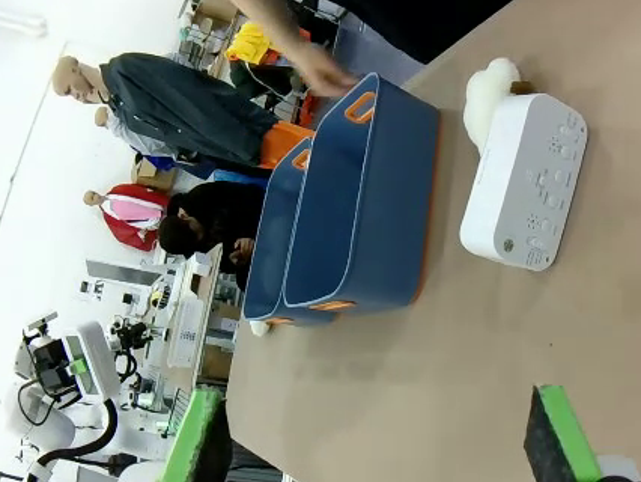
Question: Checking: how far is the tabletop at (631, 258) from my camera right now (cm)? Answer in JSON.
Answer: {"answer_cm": 34.2}

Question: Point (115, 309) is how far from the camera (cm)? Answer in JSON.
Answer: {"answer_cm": 419.0}

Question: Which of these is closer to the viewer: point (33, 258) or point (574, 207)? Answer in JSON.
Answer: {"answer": "point (574, 207)"}

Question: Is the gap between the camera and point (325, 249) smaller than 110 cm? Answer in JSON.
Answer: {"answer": true}

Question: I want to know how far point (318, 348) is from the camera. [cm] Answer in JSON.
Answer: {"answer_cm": 80.6}

